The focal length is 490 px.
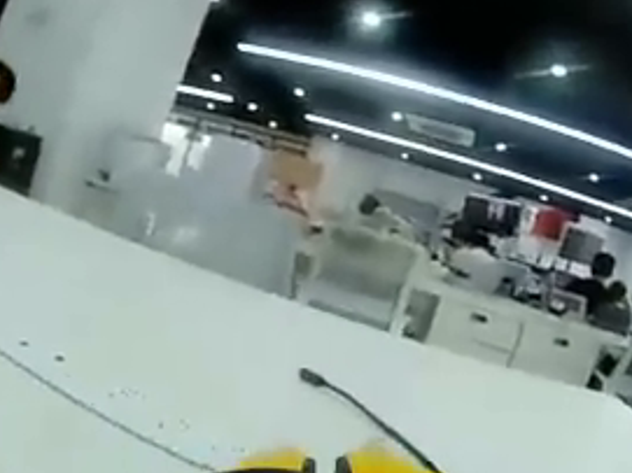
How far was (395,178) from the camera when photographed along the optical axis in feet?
18.25

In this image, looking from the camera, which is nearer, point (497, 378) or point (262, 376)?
point (262, 376)

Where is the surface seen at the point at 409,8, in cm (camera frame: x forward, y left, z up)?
(382.1, -79.1, 193.3)

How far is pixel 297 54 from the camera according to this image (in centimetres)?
496.8

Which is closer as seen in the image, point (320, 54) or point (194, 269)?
point (194, 269)

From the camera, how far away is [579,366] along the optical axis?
6.566ft

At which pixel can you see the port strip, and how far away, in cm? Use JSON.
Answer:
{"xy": [110, 415], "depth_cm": 30.3}

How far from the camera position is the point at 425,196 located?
550.8 centimetres

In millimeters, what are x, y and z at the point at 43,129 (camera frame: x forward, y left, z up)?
(2531, 1601, 611)

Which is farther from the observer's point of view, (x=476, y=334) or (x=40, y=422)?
(x=476, y=334)

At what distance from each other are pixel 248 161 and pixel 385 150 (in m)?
3.52

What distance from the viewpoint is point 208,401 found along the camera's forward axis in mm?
386

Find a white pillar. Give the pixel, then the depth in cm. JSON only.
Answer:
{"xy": [117, 66], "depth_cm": 273.9}

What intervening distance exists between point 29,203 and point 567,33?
379.2 cm

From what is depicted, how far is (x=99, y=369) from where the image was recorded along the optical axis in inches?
14.44

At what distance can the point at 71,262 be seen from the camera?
669 millimetres

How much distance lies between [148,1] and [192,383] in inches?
118.23

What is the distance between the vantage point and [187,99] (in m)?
5.40

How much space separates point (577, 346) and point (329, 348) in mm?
1814
